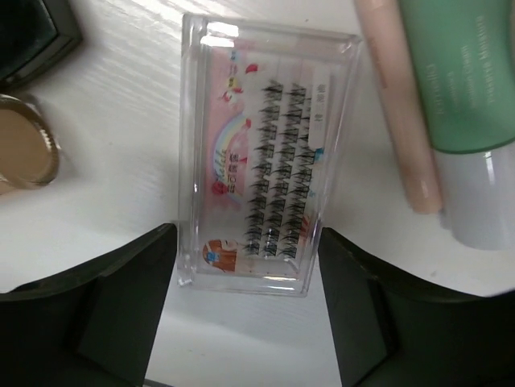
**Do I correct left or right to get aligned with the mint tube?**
Right.

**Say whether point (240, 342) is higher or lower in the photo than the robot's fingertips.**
Lower.

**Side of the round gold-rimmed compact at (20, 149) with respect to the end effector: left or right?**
Left.

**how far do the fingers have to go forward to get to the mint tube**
Approximately 1.4 cm.

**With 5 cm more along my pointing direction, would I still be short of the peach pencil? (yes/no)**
No.

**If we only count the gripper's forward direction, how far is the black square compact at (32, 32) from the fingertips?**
Approximately 2.2 cm.

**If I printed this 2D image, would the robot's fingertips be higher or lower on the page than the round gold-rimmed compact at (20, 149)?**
Lower.

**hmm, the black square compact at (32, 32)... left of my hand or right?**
Left.

